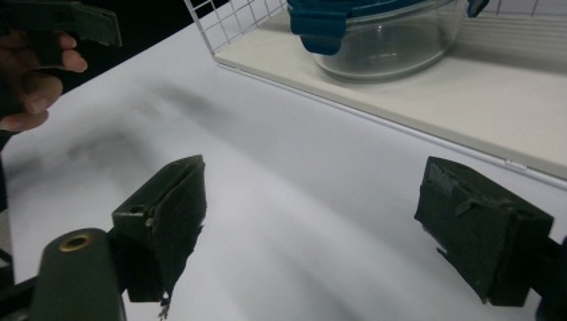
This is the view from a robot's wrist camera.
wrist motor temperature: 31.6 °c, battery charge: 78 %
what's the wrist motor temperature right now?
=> the wrist motor is at 31.6 °c.
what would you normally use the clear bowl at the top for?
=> storing food
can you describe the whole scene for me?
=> two black gripper fingers are open over a plain white surface. behind them, a clear container with a blue lid sits on an off-white base with a white wire grid around it. a hand holding something dark shows at the upper left.
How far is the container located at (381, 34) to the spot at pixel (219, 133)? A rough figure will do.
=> 16 cm or so.
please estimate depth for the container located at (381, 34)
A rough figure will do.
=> Its depth is about 21 cm.
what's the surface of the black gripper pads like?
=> worn, with ragged, peeling edges
